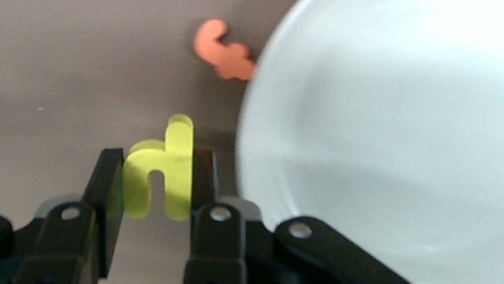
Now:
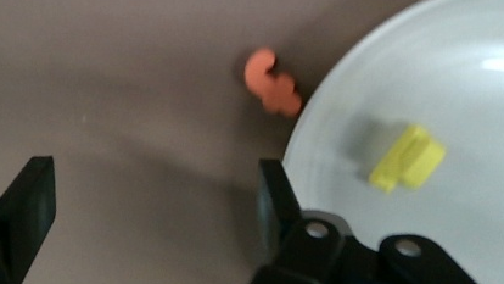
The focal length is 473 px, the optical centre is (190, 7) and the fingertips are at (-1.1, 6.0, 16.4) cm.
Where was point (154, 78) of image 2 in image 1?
[107, 60]
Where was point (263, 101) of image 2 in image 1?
[217, 70]
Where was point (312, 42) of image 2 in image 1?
[259, 5]
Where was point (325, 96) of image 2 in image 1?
[267, 67]
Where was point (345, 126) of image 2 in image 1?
[290, 93]
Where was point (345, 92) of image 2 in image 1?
[287, 57]
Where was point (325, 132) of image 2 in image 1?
[271, 103]
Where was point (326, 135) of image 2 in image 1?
[272, 106]
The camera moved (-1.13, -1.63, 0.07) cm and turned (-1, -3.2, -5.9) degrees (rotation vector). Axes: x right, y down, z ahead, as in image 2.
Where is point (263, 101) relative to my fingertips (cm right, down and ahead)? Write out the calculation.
Same point in image 1: (217, 70)
Lens distortion: small
Corrected for the turn = (217, 70) rotated by (1, 3.2, 5.9) degrees = (237, 66)
Parallax in y = 66 - 101 = -35 px
Pixels from centre = 66 - 7 = 59 px
Depth = (focal length * move down - pixels from centre * move ahead) / parallax = (473 * (-1.63) - 59 * 0.07) / (-35) = (-770.99 - 4.13) / (-35) = -775.12 / (-35) = 22.1 cm
Right of the camera = (x - centre x) * depth / focal length = (263 - 190) * 22.1 / 473 = 3.4 cm
Down from the camera = (y - centre y) * depth / focal length = (101 - 7) * 22.1 / 473 = 4.4 cm
From the fingertips = (right, down, depth) - fingertips = (3.4, 4.4, 22.1) - (-1.1, 6.0, 16.4) = (4.5, -1.6, 5.7) cm
Between the fingers? no
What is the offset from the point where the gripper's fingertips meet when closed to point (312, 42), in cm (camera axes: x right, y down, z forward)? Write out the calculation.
Same point in image 1: (259, 5)
Lens distortion: small
Corrected for the turn = (259, 5) rotated by (1, 3.2, 5.9) degrees = (286, 5)
Parallax in y = 5 - 42 = -37 px
Pixels from centre = 5 - 7 = -2 px
Depth = (focal length * move down - pixels from centre * move ahead) / parallax = (473 * (-1.63) - (-2) * 0.07) / (-37) = (-770.99 - (-0.14)) / (-37) = -770.85 / (-37) = 20.8 cm
Right of the camera = (x - centre x) * depth / focal length = (312 - 190) * 20.8 / 473 = 5.4 cm
Down from the camera = (y - centre y) * depth / focal length = (42 - 7) * 20.8 / 473 = 1.5 cm
From the fingertips = (right, down, depth) - fingertips = (5.4, 1.5, 20.8) - (-1.1, 6.0, 16.4) = (6.5, -4.5, 4.4) cm
Between the fingers? no
